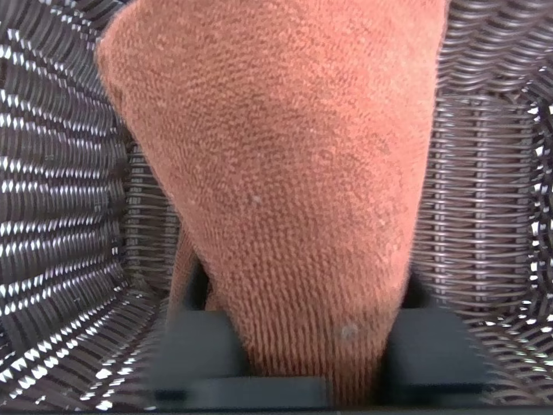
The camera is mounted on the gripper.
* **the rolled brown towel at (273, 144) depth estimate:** 6.0cm.
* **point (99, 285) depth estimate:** 18.1cm.
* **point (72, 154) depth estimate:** 16.6cm.
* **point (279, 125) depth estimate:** 6.0cm.
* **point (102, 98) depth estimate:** 18.5cm.
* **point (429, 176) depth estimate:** 21.6cm.
